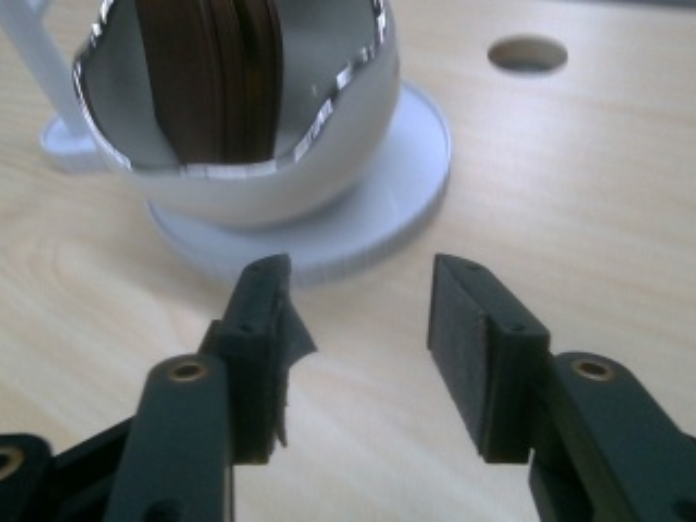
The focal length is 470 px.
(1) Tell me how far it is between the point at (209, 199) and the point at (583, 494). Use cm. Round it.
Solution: Roughly 15 cm in a straight line.
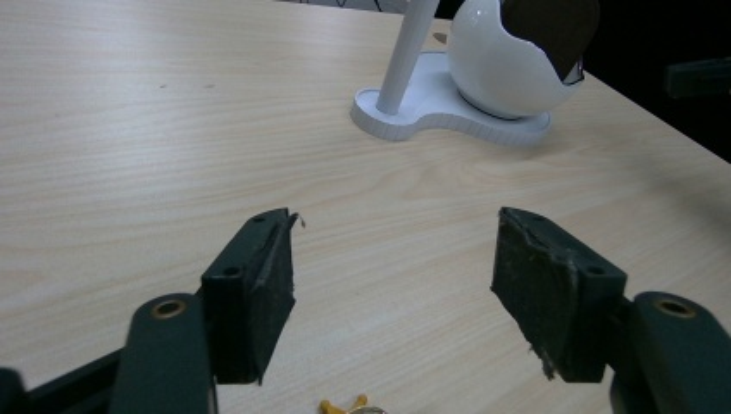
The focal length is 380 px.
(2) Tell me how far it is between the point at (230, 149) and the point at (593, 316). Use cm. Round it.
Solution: Roughly 23 cm in a straight line.
